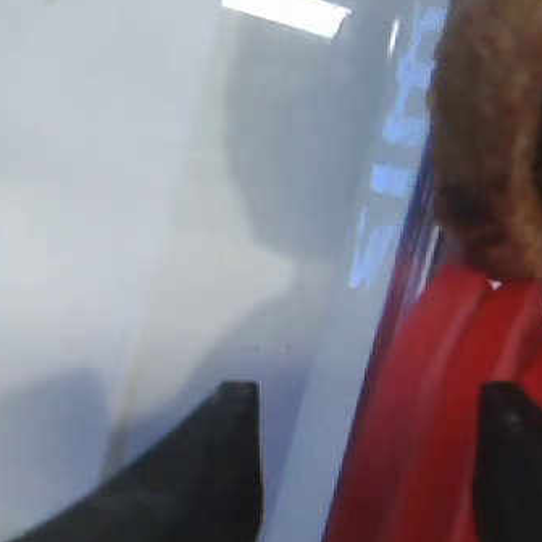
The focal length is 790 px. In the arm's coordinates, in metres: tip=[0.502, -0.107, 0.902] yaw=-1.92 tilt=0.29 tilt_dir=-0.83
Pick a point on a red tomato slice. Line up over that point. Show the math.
Red tomato slice: at (413, 366)
Going straight down, the gripper lands at: (370, 438)
Gap right in the picture ≈ 0.008 m
Gap up in the picture ≈ 0.010 m
Picture right, in the arm's axes = (cos(yaw), sin(yaw)) = (cos(-1.92), sin(-1.92)) = (-0.342, -0.940)
Picture up, in the arm's axes = (-sin(yaw), cos(yaw)) = (0.940, -0.342)
Move = gap right * picture right + gap up * picture up = 0.008 * (-0.342, -0.940) + 0.010 * (0.940, -0.342) = (0.007, -0.011) m
New position = tip + move = (0.502, -0.107) + (0.007, -0.011) = (0.509, -0.118) m
Length of the move = sqrt(0.007^2 + (-0.011)^2) = 0.013 m
Lined up to begin with (within 0.02 m)? 0.013 < 0.02, so yes
